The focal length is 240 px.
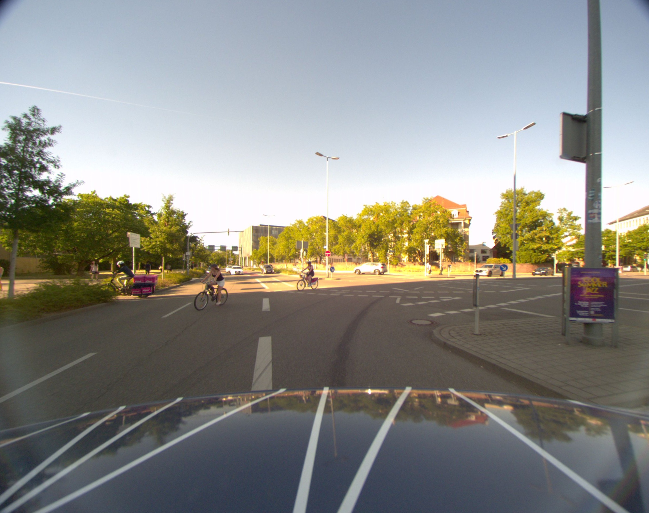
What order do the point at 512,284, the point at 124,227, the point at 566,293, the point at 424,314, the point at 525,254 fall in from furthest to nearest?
the point at 525,254 > the point at 124,227 > the point at 512,284 > the point at 424,314 > the point at 566,293

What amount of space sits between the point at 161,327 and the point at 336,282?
14.6 meters

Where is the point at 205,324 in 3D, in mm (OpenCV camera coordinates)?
(-3423, 1958, 7022)

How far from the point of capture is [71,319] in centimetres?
790

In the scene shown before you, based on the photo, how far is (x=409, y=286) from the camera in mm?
15723

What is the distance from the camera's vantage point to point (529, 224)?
6369 cm

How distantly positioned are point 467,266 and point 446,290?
174 ft

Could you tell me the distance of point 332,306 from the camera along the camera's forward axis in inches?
361

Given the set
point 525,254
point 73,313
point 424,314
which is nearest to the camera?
point 424,314

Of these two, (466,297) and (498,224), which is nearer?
(466,297)

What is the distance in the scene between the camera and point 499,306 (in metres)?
8.77

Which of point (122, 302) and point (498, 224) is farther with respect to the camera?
point (498, 224)

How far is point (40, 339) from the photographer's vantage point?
5761mm

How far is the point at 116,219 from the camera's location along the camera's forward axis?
23.6m

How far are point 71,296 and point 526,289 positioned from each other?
67.6 ft

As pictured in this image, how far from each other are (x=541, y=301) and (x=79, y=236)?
31.0 metres

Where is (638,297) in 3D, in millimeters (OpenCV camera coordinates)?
(13139, 1718, 9971)

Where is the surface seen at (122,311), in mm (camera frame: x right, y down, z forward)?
(-7668, 2087, 9274)

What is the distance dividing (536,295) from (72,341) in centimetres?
1631

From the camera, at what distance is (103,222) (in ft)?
77.9

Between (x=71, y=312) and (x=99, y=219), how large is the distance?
62.1ft

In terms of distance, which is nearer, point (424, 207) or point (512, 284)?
point (512, 284)

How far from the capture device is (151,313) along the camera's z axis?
28.7ft
